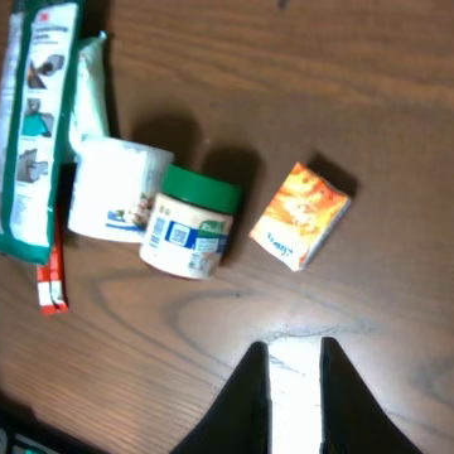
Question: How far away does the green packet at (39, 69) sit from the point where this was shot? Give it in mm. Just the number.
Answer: 407

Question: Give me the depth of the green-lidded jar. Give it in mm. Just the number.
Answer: 317

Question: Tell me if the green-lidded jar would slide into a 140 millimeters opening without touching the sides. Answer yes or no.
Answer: Yes

